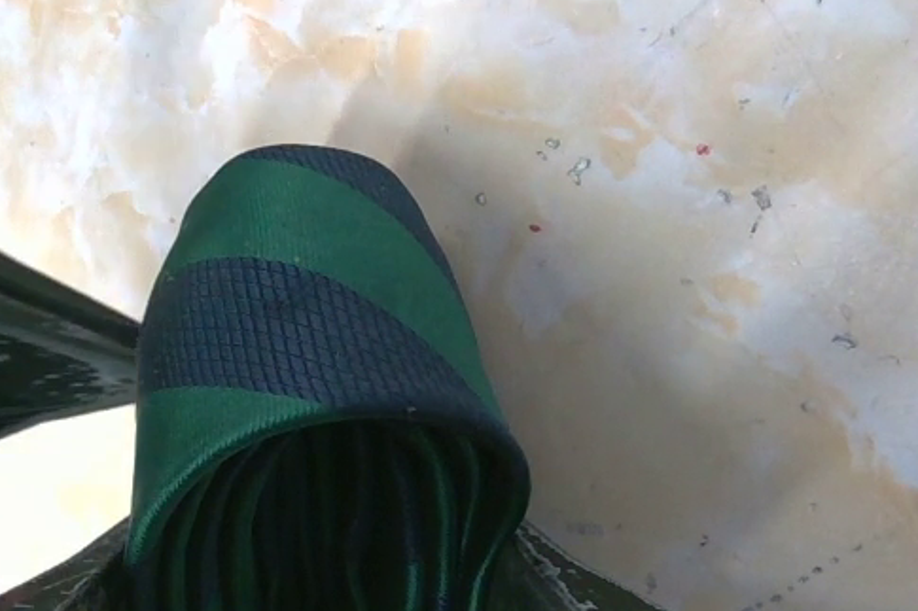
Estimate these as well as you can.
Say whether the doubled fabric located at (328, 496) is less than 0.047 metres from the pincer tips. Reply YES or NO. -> YES
